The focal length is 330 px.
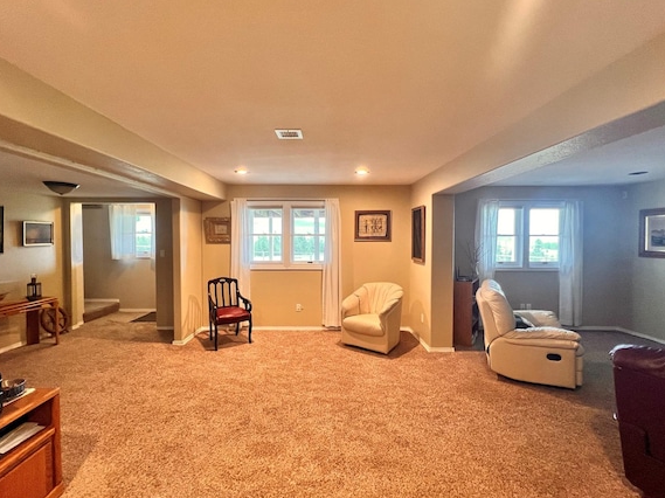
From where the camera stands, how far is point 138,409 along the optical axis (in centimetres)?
293

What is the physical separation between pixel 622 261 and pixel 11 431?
24.7 ft

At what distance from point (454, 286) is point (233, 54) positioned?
13.5ft

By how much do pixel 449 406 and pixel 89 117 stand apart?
3593 millimetres

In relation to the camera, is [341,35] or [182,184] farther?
[182,184]

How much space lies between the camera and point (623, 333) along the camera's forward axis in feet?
17.7

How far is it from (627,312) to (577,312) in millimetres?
729

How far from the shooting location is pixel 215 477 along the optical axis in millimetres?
2123

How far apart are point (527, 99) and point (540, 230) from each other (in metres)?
4.43

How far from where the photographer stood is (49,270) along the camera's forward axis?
17.3 ft

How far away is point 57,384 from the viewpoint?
11.3ft

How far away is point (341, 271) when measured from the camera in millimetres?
5556

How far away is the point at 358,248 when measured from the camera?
18.3 feet

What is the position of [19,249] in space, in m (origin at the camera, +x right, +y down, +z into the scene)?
(-4.53, 0.01, 4.75)

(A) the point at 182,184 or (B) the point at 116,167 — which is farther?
(A) the point at 182,184

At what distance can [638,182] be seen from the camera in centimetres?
524

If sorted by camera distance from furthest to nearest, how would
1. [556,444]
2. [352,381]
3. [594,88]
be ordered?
1. [352,381]
2. [556,444]
3. [594,88]

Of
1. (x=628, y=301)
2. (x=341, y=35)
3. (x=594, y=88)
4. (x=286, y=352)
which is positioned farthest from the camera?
(x=628, y=301)

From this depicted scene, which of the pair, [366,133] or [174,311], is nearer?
[366,133]

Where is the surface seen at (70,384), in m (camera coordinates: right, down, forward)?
(-2.72, 1.40, 3.43)

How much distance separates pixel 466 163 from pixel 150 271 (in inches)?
271

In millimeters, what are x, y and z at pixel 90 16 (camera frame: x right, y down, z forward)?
(-914, -876, 1243)

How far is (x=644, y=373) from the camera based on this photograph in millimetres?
1917
